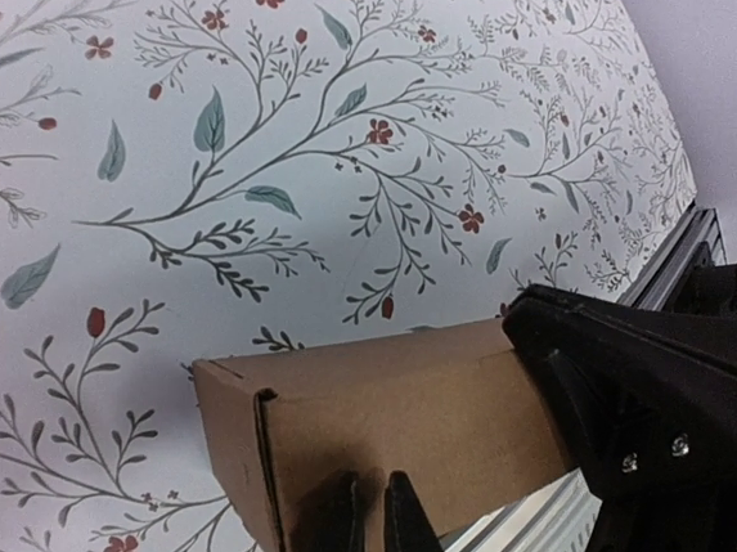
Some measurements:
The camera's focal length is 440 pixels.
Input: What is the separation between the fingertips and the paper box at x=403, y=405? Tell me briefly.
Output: The paper box at x=403, y=405 is 22 mm away.
